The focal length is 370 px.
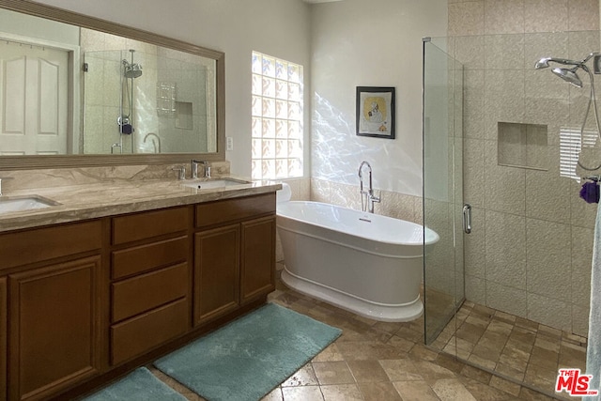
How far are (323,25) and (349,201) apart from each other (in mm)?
1877

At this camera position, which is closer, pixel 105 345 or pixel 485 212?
pixel 105 345

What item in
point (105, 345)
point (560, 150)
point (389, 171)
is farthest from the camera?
point (389, 171)

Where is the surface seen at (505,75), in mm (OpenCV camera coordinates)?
(1448, -881, 2627)

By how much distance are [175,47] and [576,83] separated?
106 inches

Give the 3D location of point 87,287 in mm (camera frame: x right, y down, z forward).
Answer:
(-991, 407, 1735)

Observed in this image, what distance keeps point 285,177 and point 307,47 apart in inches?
56.4

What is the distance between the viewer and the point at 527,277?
2.64m

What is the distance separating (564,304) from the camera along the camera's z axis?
2512 millimetres

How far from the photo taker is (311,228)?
300 cm

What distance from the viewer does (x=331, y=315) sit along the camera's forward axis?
9.04ft

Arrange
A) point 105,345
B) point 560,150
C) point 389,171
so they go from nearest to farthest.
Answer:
1. point 105,345
2. point 560,150
3. point 389,171

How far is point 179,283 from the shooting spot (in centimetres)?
214

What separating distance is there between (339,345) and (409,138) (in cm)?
198

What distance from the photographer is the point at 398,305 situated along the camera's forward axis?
271 cm

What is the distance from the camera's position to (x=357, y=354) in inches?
88.2

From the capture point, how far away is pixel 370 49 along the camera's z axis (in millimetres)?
3598

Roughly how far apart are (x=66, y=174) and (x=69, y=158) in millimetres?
98

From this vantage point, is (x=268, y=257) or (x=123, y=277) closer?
(x=123, y=277)

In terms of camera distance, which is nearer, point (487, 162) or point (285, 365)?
point (285, 365)

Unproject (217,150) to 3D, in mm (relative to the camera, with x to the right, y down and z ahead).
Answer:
(-694, -415, 3107)

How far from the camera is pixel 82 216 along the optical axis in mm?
1665

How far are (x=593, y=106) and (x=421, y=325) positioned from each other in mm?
1760
